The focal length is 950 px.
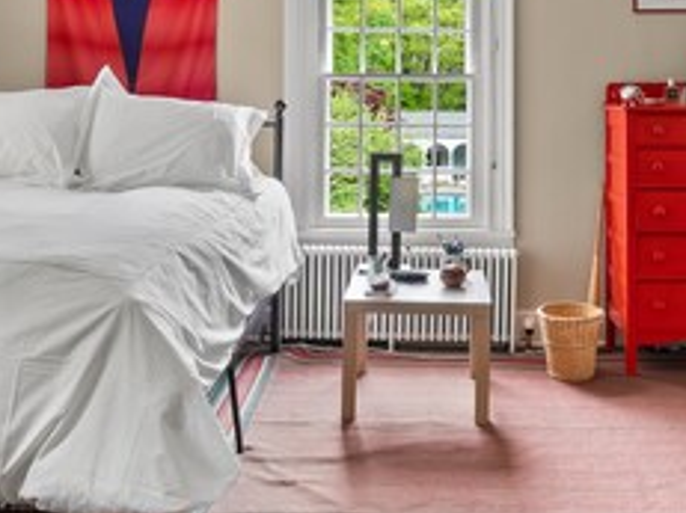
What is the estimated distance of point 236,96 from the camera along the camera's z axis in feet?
15.8

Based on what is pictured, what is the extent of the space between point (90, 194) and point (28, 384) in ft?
5.26

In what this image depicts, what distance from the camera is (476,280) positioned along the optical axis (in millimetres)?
3871

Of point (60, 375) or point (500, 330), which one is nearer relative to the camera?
point (60, 375)

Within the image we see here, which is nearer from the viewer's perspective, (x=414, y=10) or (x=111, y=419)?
(x=111, y=419)

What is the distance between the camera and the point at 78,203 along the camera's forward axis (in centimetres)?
334

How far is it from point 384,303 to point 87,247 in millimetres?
1474

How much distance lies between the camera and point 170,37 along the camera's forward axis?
4.77 meters

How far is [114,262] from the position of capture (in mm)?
2318

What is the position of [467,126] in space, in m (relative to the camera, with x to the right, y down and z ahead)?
(0.65, -0.69, 4.88)

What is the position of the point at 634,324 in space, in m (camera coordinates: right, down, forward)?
(1.32, 0.30, 4.31)

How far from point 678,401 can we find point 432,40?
2.13m

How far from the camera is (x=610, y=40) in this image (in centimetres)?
466

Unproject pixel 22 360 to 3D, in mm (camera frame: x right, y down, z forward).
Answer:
(-688, 212, 2158)

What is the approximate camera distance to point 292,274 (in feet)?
14.8

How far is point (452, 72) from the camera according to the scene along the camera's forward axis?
4.84 meters

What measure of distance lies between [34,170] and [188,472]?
86.4 inches

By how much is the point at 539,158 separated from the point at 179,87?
6.12 feet

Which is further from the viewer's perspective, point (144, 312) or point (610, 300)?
point (610, 300)

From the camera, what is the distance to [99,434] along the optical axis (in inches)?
82.7

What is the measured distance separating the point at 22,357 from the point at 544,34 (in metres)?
3.34
